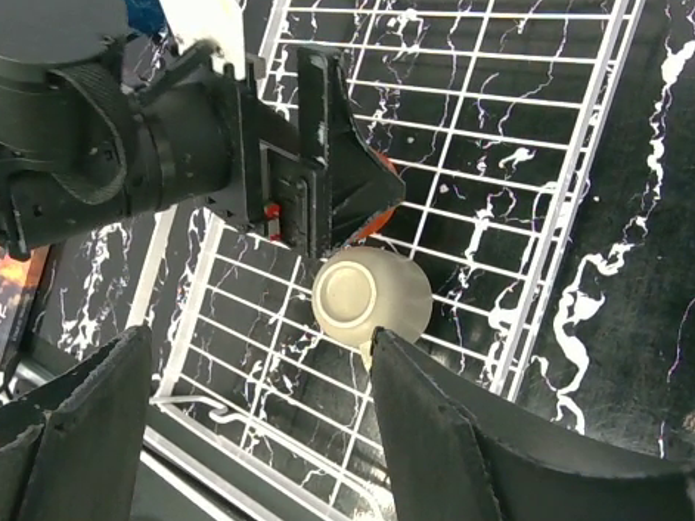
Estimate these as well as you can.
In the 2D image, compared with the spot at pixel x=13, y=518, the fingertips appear higher.
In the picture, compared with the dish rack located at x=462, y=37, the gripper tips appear lower.
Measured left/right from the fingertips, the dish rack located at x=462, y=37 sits 151 millimeters right.
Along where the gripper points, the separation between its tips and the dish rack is 322 millimeters.
